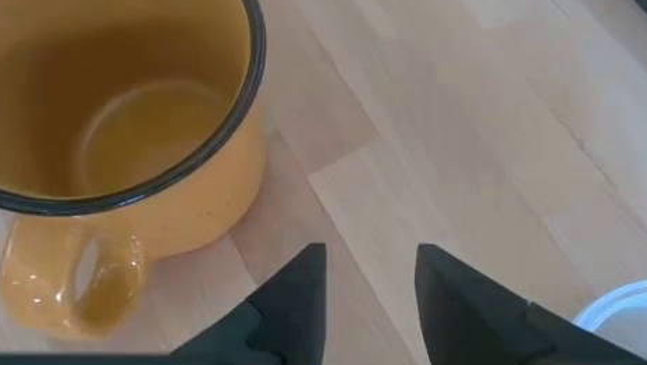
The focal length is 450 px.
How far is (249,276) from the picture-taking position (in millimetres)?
212

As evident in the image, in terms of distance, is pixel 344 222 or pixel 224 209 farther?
pixel 344 222

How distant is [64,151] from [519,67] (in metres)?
0.25

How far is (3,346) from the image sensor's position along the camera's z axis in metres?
0.19

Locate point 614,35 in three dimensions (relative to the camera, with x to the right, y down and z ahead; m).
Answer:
(0.178, -0.090, 0.275)

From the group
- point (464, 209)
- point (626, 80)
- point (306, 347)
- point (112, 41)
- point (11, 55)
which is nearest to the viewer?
point (306, 347)

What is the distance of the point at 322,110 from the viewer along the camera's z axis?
0.25 metres

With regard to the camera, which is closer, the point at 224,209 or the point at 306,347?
the point at 306,347

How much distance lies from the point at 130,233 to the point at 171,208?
30mm

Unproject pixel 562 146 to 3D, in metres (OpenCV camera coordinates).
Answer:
(0.131, -0.019, 0.245)

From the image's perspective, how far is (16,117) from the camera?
175 millimetres

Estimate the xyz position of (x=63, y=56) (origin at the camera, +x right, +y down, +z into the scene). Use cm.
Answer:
(-11.0, -5.3, 19.1)

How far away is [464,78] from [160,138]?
170mm

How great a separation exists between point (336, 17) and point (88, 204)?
19.6 cm

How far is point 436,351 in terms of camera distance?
0.09 m

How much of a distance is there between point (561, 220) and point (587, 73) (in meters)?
0.10

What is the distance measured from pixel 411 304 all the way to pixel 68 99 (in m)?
0.18

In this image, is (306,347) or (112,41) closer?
(306,347)

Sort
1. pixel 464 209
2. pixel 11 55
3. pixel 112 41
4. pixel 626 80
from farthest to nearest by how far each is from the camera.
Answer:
pixel 626 80 > pixel 464 209 > pixel 112 41 > pixel 11 55

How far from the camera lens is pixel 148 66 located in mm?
222

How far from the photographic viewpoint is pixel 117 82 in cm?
22.5

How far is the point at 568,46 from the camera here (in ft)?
0.89

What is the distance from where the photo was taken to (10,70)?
0.17m
